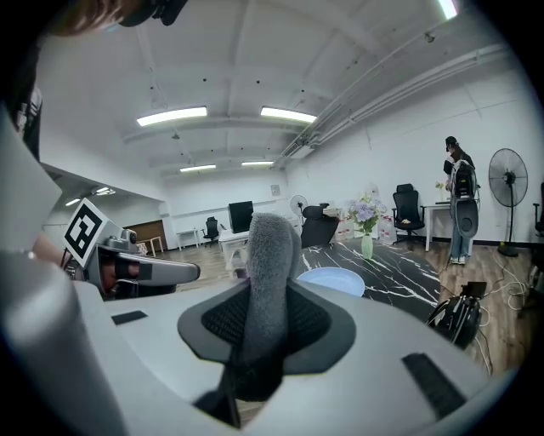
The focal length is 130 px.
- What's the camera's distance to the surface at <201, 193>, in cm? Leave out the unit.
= 496.4
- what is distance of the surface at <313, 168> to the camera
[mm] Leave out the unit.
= 4414
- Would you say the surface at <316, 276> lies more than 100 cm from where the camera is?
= No
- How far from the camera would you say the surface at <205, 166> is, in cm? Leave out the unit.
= 386.1
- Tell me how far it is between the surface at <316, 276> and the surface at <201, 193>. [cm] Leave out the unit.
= 558.5
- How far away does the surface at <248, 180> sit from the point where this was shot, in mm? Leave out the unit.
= 5536
